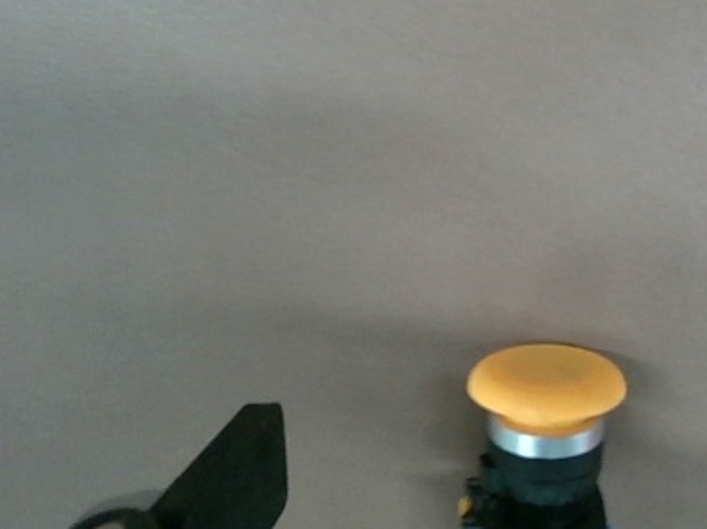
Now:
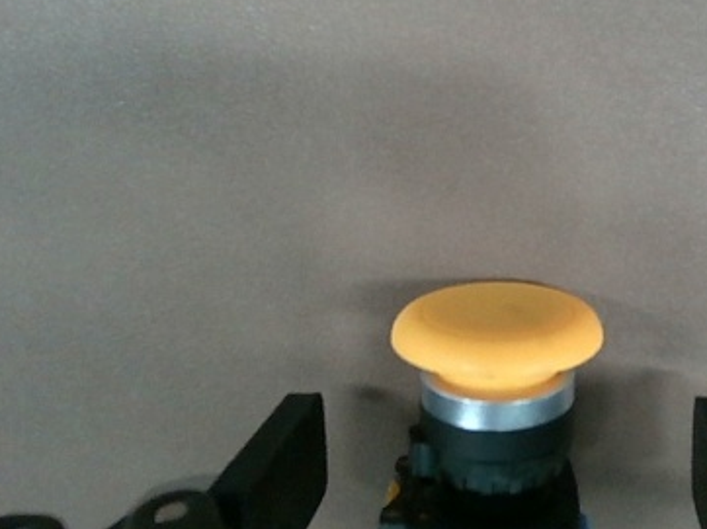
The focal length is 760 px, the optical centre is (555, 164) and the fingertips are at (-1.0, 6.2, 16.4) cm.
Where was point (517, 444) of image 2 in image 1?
[562, 469]
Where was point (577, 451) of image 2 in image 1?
[603, 473]
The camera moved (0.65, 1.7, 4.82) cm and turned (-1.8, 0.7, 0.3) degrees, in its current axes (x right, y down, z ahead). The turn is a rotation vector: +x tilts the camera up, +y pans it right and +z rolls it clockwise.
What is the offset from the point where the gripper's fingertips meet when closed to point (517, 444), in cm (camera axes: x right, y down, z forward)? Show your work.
In image 1: (562, 469)
Lens distortion: small
With the camera's turn undone = (562, 469) rotated by (1.8, -0.7, -0.3) degrees = (554, 442)
Shift in x = 554 − 517 = 37 px
Pixels from centre = 554 − 555 = -1 px
Depth = (focal length × move right − pixels from centre × move ahead) / shift = (760 × 0.65 − (-1) × 4.82) / 37 = (494 − (-4.82)) / 37 = 498.82 / 37 = 13.5 cm
Right of the camera = (x − centre x) × depth / focal length = (517 − 555) × 13.5 / 760 = -0.7 cm
Down from the camera = (y − centre y) × depth / focal length = (444 − 164) × 13.5 / 760 = 5.0 cm
From the fingertips = (right, down, depth) − fingertips = (-0.7, 5.0, 13.5) − (-1.0, 6.2, 16.4) = (0.3, -1.2, -2.9) cm
Would the fingertips close on that exact spot? maybe
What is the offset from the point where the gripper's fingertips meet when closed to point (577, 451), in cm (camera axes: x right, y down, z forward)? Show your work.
In image 1: (603, 473)
Lens distortion: small
With the camera's turn undone = (603, 473) rotated by (1.8, -0.7, -0.3) degrees = (595, 445)
Shift in x = 595 − 577 = 18 px
Pixels from centre = 595 − 555 = 40 px
Depth = (focal length × move right − pixels from centre × move ahead) / shift = (760 × 0.65 − 40 × 4.82) / 18 = (494 − 192.8) / 18 = 301.2 / 18 = 16.7 cm
Right of the camera = (x − centre x) × depth / focal length = (577 − 555) × 16.7 / 760 = 0.5 cm
Down from the camera = (y − centre y) × depth / focal length = (451 − 164) × 16.7 / 760 = 6.3 cm
From the fingertips = (right, down, depth) − fingertips = (0.5, 6.3, 16.7) − (-1.0, 6.2, 16.4) = (1.5, 0.1, 0.3) cm
Would the fingertips close on that exact spot? yes
